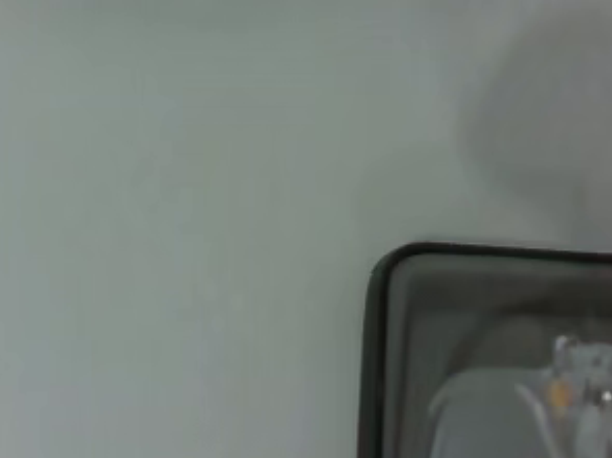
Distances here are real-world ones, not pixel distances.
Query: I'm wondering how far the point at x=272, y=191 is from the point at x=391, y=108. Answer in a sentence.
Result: The direct distance between the point at x=391, y=108 and the point at x=272, y=191 works out to 2.9 cm.
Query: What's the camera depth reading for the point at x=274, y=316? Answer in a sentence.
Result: In camera coordinates, the point at x=274, y=316 has a depth of 24.5 cm.
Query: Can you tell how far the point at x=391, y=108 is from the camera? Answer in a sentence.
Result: The estimated depth of the point at x=391, y=108 from the camera is 25.3 cm.
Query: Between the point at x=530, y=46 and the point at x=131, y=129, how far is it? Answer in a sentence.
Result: The 3D distance between the point at x=131, y=129 and the point at x=530, y=46 comes to 8.2 cm.
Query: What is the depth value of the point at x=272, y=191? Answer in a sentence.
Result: The point at x=272, y=191 sits 24.7 cm from the camera.
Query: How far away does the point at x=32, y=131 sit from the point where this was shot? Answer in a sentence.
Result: The point at x=32, y=131 has a depth from the camera of 24.0 cm.
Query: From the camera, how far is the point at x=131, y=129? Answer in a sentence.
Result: From the viewpoint of this photo, the point at x=131, y=129 is 24.4 cm away.
